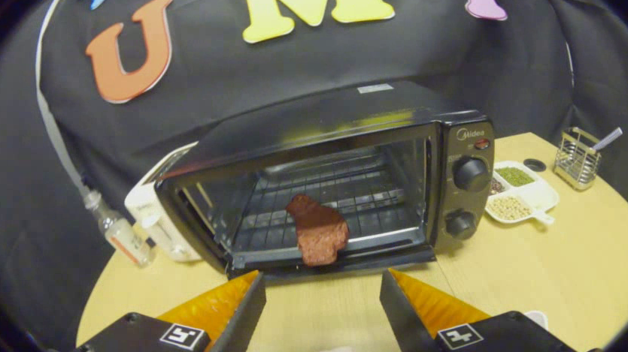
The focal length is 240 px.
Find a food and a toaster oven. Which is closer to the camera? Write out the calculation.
Food: pixel (321, 224), depth ≈ 27.6 cm
Toaster oven: pixel (371, 171), depth ≈ 40.7 cm
Compare the depths: 27.6 < 40.7
Closer: food
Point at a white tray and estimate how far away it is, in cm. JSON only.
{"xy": [532, 191], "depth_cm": 29.8}
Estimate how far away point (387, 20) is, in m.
0.429
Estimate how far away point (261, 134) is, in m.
0.246
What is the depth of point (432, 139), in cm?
18.8
